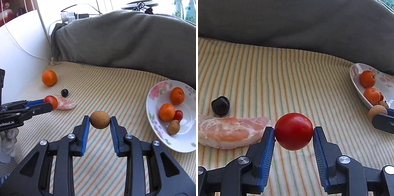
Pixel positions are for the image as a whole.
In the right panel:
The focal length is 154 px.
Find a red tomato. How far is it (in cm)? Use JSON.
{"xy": [294, 131], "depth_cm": 10.9}
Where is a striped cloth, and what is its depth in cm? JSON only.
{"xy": [221, 65], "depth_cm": 23.6}
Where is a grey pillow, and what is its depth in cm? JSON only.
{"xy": [272, 0], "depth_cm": 23.4}
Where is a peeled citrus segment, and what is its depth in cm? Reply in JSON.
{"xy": [224, 133], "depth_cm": 14.0}
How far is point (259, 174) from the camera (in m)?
0.071
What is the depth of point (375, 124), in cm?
15.5
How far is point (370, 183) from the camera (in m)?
0.062
